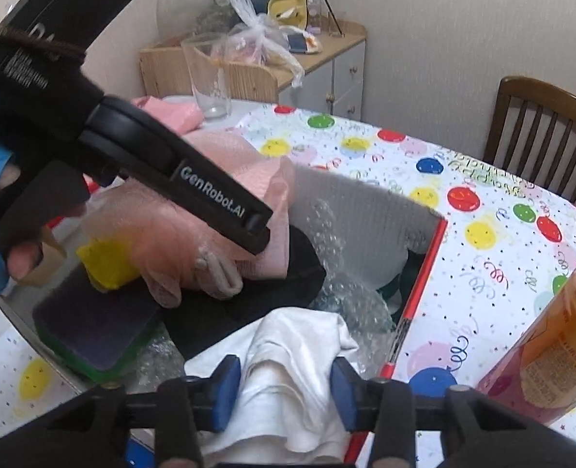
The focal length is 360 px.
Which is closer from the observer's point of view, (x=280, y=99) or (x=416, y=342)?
(x=416, y=342)

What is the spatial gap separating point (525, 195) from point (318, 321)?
42.6 cm

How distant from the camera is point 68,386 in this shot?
0.247 meters

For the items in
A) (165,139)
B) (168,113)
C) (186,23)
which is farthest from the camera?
(186,23)

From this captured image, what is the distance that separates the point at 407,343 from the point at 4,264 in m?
0.280

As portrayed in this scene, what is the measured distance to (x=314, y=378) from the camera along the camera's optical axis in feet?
0.416

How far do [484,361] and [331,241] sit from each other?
16.7 centimetres

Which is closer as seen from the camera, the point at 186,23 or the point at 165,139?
the point at 165,139

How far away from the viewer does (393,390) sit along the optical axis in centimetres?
9.1

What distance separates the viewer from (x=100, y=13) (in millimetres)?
98

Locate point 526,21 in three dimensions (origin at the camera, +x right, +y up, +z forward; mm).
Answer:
(658, 628, 715)

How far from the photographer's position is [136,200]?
188 millimetres

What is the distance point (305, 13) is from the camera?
86.2cm

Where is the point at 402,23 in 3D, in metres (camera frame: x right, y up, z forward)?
(0.340, 0.648, 0.919)

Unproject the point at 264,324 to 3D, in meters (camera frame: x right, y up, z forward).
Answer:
(-0.010, -0.038, 0.150)

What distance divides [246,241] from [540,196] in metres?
0.469

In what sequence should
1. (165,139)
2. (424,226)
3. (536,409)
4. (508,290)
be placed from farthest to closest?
1. (508,290)
2. (424,226)
3. (536,409)
4. (165,139)

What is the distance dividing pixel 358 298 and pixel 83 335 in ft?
0.576

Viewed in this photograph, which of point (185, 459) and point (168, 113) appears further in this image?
point (168, 113)

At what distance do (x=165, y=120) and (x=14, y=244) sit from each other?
0.451 m

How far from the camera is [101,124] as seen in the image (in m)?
0.106

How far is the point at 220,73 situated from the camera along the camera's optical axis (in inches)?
21.95

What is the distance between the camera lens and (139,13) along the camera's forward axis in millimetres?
638
